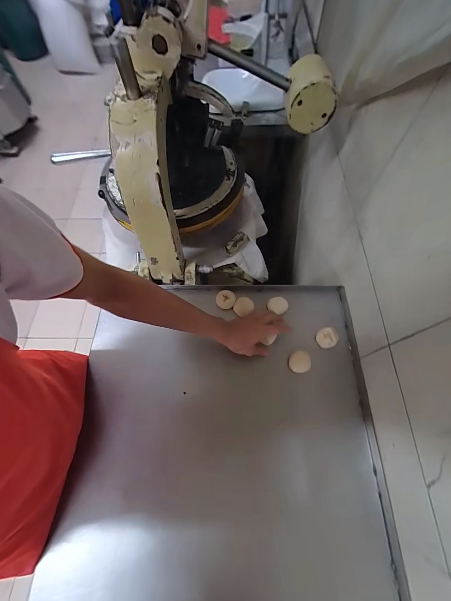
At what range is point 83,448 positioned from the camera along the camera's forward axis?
52.3 centimetres

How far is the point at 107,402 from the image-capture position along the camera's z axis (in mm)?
571

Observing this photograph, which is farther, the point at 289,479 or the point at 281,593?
the point at 289,479

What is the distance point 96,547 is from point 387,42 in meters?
0.973

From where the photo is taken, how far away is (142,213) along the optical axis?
0.492m

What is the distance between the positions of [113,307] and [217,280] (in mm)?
373

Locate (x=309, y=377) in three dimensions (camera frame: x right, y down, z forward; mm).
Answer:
(209, 191, 620)

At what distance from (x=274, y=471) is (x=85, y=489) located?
0.388 metres

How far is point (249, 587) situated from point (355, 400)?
1.310 ft

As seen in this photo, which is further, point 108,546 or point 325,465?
point 325,465

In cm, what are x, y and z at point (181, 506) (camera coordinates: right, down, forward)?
(-8.9, 41.4, 49.9)

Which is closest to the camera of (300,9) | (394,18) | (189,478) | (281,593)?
(394,18)

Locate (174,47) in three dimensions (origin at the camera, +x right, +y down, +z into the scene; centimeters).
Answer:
(-9.0, -44.5, 43.7)

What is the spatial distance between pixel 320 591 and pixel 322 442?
233 millimetres

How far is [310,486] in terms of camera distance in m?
0.529

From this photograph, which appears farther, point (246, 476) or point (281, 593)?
point (246, 476)

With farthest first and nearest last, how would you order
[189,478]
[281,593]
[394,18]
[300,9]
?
[300,9], [189,478], [281,593], [394,18]

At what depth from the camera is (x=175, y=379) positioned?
0.619m

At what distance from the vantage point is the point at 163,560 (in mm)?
443

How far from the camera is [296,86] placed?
47.4 centimetres

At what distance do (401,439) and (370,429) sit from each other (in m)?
0.056

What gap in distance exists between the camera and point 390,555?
43.4 cm
